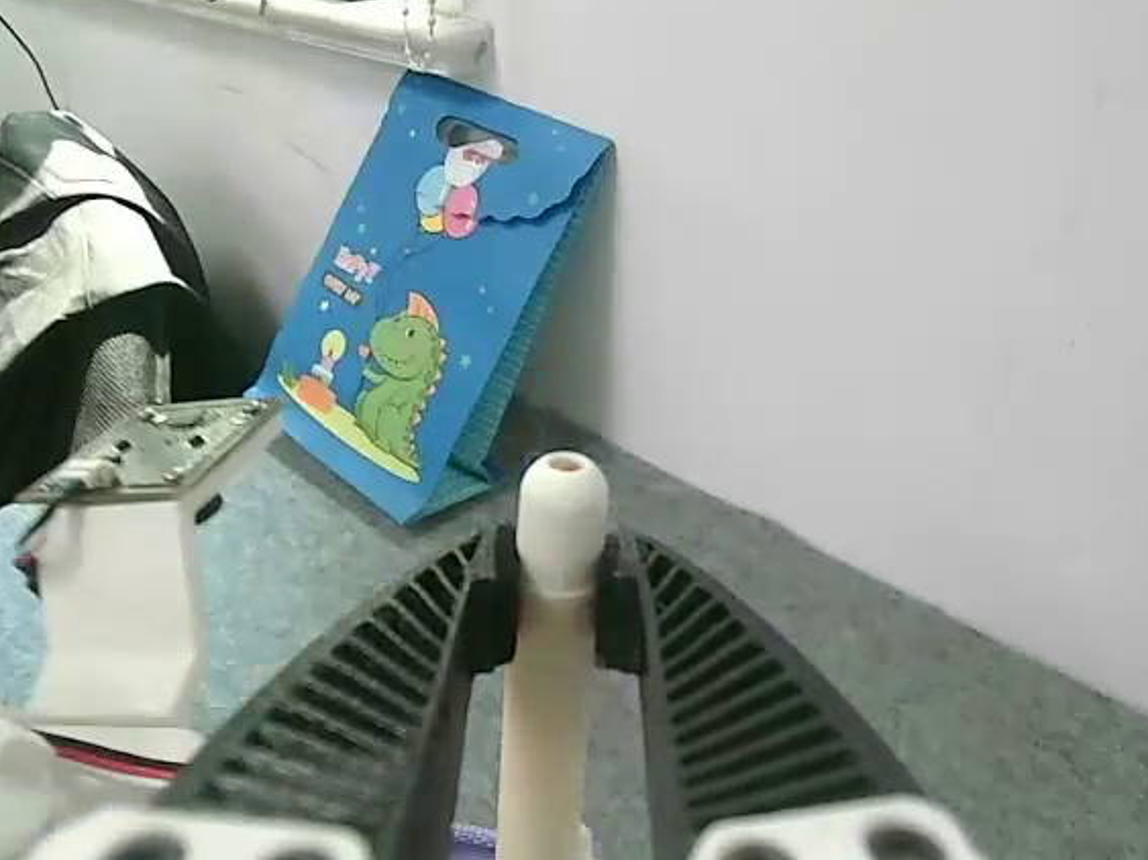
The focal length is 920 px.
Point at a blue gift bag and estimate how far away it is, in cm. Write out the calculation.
Location: (429, 300)
Edge pixels: (352, 485), (500, 99)
Apparent span = √((500 − 352)² + (485 − 99)²) = 413 px
Actual span ≈ 28.2 cm
Depth = focal length × actual span ÷ apparent span = 920 × 28.2 ÷ 413 = 62.8 cm
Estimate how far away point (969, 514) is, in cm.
49.0
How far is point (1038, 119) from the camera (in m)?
0.408
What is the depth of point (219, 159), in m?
0.968
